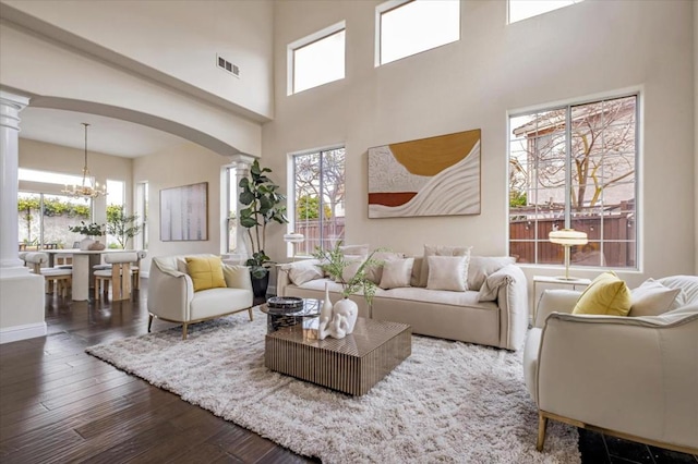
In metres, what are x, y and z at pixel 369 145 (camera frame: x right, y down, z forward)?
(0.30, -1.28, 4.87)

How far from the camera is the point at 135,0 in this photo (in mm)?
3934

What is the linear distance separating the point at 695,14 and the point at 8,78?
254 inches

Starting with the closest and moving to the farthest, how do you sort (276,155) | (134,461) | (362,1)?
1. (134,461)
2. (362,1)
3. (276,155)

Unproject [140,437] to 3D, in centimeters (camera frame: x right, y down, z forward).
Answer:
(-109, 107, 172)

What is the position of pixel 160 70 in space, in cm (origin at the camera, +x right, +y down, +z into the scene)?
(-237, -204, 415)

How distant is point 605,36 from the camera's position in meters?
3.42

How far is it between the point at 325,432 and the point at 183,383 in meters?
1.18

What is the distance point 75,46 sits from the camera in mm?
3574

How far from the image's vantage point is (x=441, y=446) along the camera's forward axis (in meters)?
1.61

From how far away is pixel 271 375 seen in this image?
239 centimetres

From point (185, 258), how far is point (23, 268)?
1.61m

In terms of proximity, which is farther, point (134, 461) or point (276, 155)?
point (276, 155)

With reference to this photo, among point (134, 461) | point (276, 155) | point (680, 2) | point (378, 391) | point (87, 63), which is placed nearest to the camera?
point (134, 461)

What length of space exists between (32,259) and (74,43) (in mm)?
3608

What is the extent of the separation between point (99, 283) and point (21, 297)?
2581 millimetres

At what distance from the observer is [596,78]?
3.47 metres

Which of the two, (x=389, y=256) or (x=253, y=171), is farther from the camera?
(x=253, y=171)

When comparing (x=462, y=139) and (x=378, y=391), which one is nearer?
(x=378, y=391)

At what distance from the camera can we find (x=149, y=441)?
5.54 ft

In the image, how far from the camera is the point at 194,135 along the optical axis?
16.8ft

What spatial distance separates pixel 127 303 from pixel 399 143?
473cm

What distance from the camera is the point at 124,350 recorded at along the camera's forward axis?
294 cm
